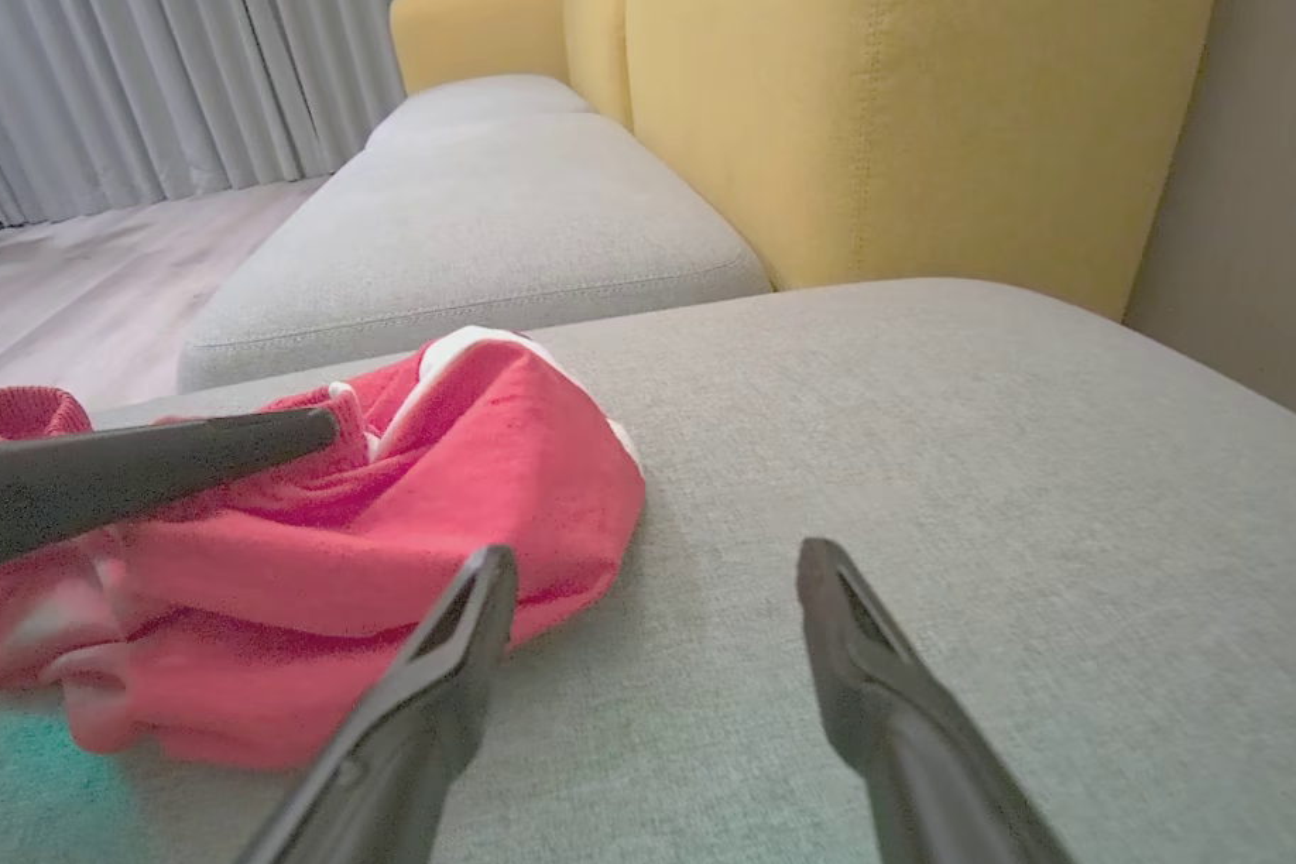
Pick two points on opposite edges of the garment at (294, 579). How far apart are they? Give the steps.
Real size ≈ 16.1 cm
Edge pixels: (66, 704), (601, 411)
Apparent size = sqrt((601 - 66)^2 + (704 - 411)^2) = 610 px
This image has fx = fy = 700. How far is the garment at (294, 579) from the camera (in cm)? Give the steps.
Depth = focal length * real size / apparent size = 700 * 16.1 / 610 = 18.5 cm
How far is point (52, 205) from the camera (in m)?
3.074
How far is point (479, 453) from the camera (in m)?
0.195
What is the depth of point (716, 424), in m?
0.301
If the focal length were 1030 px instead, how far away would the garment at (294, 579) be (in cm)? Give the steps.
Depth = focal length * real size / apparent size = 1030 * 16.1 / 610 = 27.2 cm
